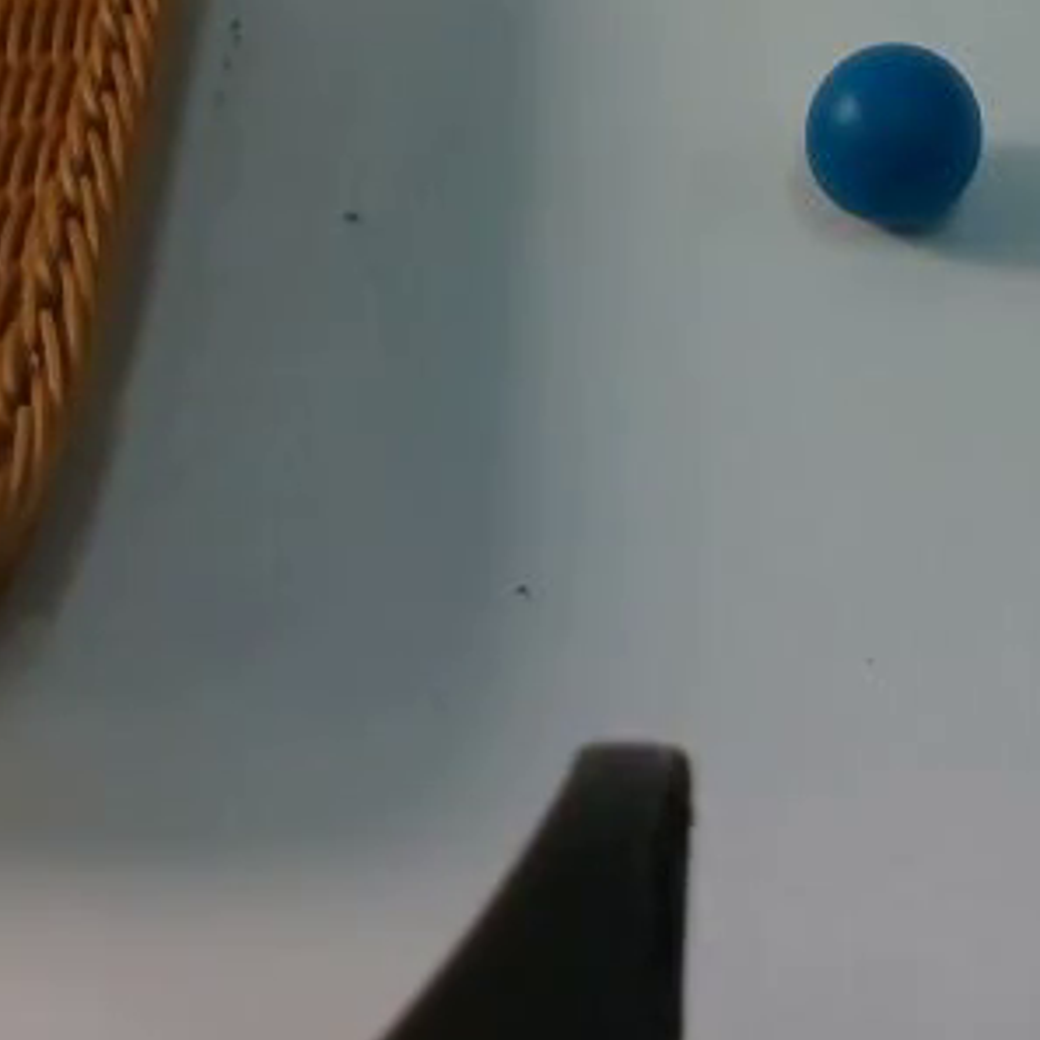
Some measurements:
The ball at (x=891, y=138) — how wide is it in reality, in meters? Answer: Around 0.043 meters.
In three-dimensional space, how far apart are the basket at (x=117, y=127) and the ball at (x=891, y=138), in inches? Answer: Around 6.9 inches.
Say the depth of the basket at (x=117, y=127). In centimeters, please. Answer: Around 48.1 centimeters.
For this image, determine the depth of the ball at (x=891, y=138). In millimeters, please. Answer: Around 493 millimeters.
